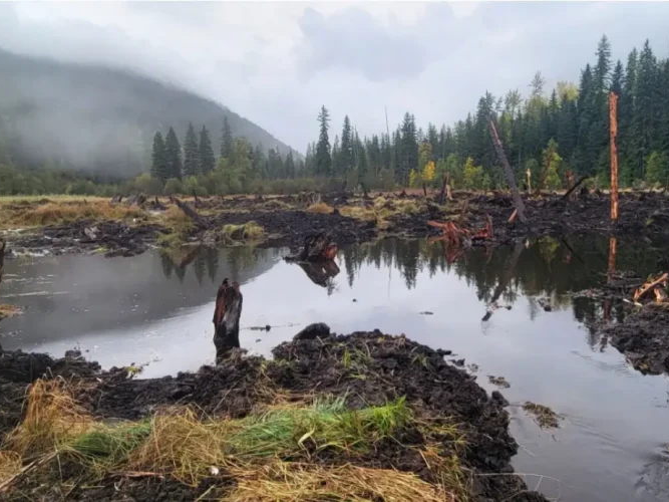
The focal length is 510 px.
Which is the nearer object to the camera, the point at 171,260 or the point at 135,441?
the point at 135,441

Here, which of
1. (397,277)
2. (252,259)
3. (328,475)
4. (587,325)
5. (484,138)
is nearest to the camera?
(328,475)

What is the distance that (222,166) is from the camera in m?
74.0

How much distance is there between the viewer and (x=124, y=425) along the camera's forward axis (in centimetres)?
445

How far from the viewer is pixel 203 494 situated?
340cm

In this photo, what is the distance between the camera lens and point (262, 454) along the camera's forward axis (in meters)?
3.86

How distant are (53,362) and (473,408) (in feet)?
18.1

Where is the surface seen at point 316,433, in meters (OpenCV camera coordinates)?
(-0.14, 1.44, 4.06)

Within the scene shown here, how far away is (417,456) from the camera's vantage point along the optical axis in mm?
3906

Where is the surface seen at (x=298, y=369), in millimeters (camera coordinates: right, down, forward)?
(-431, 1432, 6191)

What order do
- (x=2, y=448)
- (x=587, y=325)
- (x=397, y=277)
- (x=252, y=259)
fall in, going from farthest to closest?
(x=252, y=259) > (x=397, y=277) > (x=587, y=325) > (x=2, y=448)

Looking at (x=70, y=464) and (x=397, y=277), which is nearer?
(x=70, y=464)

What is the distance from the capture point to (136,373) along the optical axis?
719cm

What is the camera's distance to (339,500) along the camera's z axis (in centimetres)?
324

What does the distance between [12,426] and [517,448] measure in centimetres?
488

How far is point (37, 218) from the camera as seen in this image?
29.9 m

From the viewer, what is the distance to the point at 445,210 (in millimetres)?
30100

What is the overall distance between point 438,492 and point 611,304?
835cm

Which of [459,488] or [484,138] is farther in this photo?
[484,138]

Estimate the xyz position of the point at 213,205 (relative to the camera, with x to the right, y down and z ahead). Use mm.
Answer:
(-9750, -3676, 41749)

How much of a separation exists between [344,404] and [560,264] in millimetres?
12583

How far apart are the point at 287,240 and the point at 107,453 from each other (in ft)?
63.3

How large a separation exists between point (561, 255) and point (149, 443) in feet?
52.5
